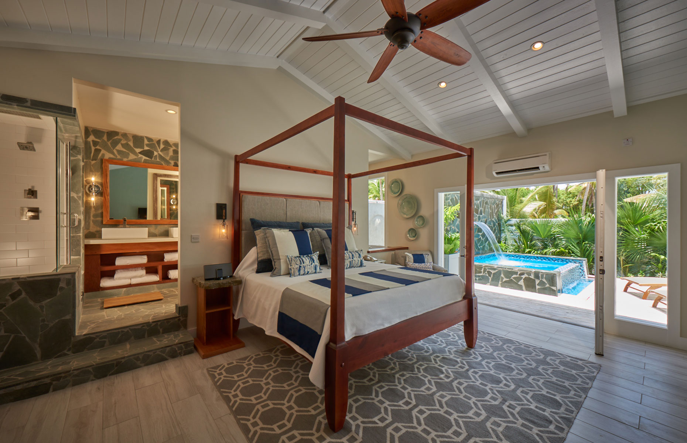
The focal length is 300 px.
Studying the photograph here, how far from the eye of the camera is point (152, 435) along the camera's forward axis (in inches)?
73.6

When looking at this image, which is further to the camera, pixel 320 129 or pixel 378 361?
pixel 320 129

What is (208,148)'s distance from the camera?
3.59m

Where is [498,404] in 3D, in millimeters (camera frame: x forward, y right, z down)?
(2191, 1152, 1360)

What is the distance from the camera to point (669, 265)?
332 centimetres

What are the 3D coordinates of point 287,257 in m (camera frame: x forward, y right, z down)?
(3.24, -0.62, 0.40)

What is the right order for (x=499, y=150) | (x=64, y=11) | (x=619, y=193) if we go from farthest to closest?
(x=499, y=150), (x=619, y=193), (x=64, y=11)

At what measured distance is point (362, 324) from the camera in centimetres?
215

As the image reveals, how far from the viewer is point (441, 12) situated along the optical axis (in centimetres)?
191

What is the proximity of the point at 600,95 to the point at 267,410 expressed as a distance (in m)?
4.81

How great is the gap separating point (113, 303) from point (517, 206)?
10068 millimetres

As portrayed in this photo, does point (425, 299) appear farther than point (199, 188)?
No

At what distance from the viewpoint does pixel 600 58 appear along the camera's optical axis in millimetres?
3053

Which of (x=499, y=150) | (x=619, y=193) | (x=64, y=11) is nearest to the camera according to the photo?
(x=64, y=11)

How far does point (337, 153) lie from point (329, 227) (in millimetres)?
2254

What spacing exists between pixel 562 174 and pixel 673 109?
1.18m

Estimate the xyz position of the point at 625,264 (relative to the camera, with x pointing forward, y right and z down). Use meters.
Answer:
(3.65, 3.49, 0.54)

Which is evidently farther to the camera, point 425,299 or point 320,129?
point 320,129

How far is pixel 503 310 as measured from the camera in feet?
14.9

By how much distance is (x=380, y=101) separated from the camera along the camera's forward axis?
470 cm

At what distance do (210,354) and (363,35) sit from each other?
3.19 metres

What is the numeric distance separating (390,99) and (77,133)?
13.0ft

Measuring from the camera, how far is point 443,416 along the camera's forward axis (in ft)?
6.78
